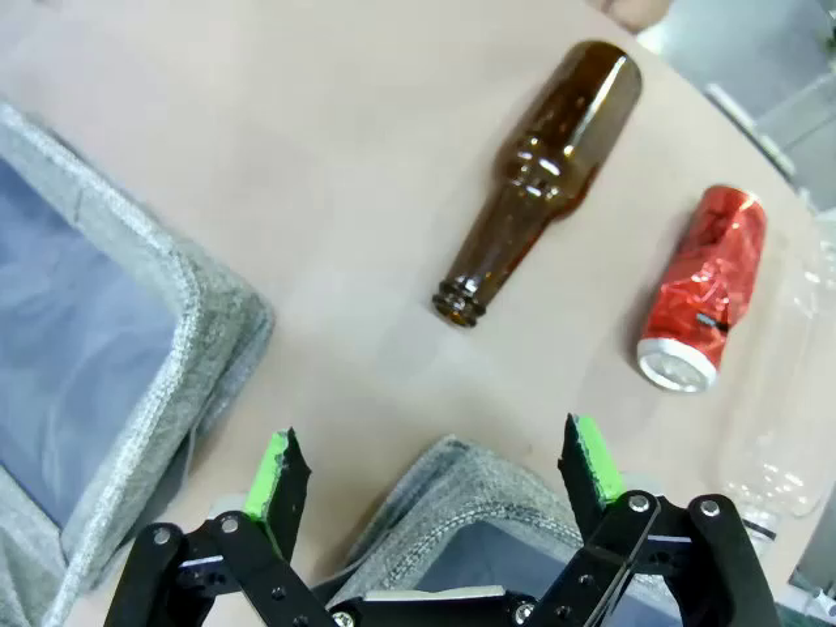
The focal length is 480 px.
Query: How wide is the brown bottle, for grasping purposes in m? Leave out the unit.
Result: 0.04
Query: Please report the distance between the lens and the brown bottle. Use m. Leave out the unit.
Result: 0.23
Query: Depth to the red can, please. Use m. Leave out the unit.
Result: 0.23
